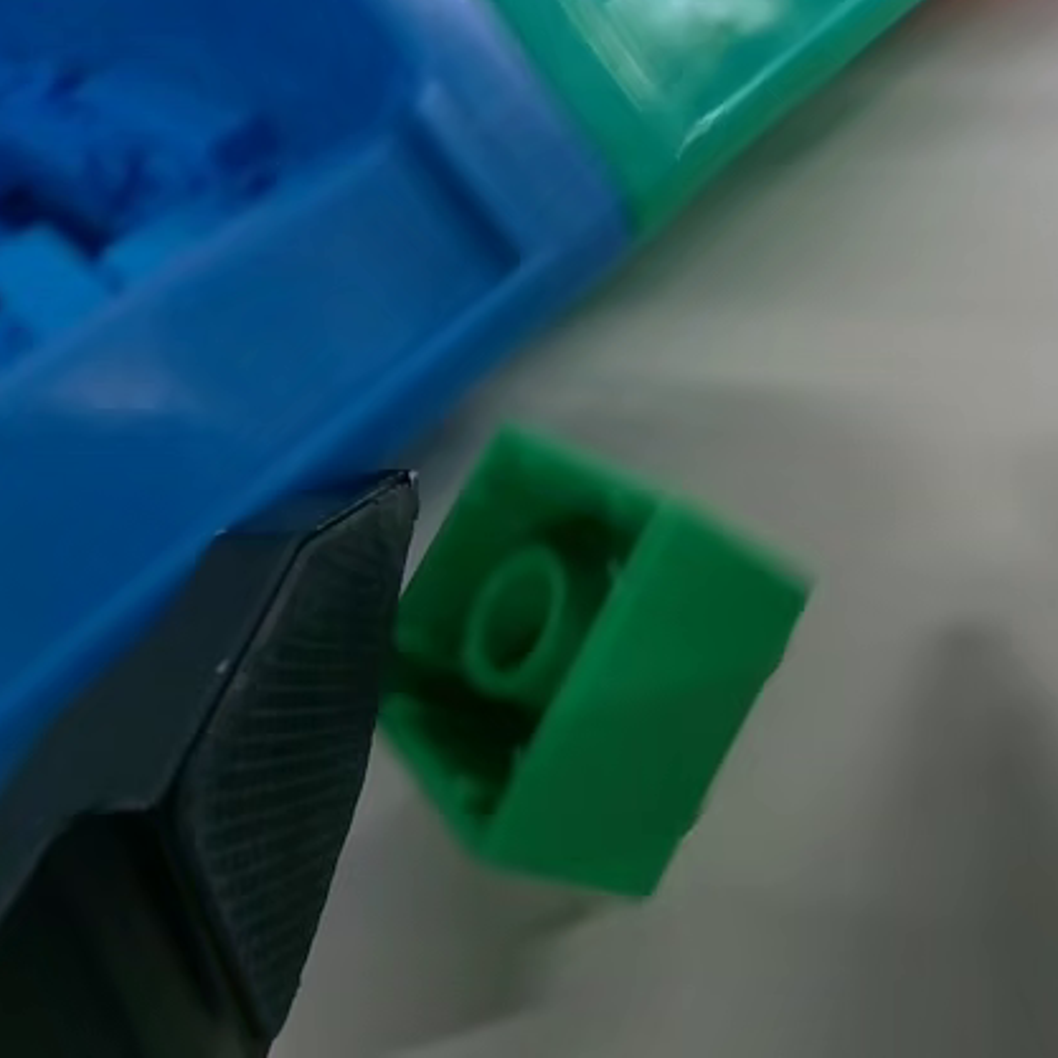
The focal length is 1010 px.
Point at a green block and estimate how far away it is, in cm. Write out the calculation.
Location: (589, 633)
Opposite edges: (474, 850), (661, 495)
Apparent span = √((661 - 474)² + (850 - 495)²) = 401 px
Actual span ≈ 3.5 cm
Depth = focal length × actual span / apparent span = 1010 × 3.5 / 401 = 8.8 cm
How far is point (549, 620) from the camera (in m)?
0.098
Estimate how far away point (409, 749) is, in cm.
9.6
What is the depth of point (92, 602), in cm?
9.2
